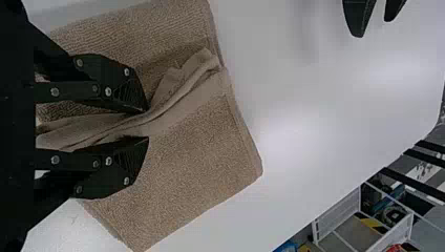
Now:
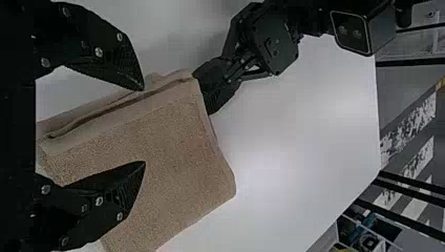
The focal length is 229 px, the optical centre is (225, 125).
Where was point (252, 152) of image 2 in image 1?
[270, 68]
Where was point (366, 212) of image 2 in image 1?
[396, 184]
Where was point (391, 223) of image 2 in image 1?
[423, 197]
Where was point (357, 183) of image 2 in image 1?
[403, 136]
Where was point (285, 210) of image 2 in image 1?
[309, 155]
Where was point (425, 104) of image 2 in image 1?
out of view
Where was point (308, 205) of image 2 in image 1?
[338, 153]
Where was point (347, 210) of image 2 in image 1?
[374, 179]
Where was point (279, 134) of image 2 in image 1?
[310, 50]
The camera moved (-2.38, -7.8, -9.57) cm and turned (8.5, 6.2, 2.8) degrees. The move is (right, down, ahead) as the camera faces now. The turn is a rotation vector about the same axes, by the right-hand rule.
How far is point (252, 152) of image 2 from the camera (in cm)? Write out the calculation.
Same point in image 1: (270, 68)
Lens distortion: small
With the camera's turn undone = (270, 68) rotated by (-8.5, -6.2, -2.8) degrees = (242, 102)
Shift in y = 102 - 152 = -50 px
Pixels from centre = 102 - 125 = -23 px
Depth = (focal length * move down - pixels from centre * move ahead) / shift = (229 * (-7.8) - (-23) * (-9.57)) / (-50) = (-1786.2 - 220.11) / (-50) = -2006.31 / (-50) = 40.1 cm
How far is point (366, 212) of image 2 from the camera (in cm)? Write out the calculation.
Same point in image 1: (396, 184)
Lens distortion: small
With the camera's turn undone = (396, 184) rotated by (-8.5, -6.2, -2.8) degrees = (370, 208)
Shift in x = 370 - 366 = 4 px, too small to triangulate
Depth ~ 239.6 cm
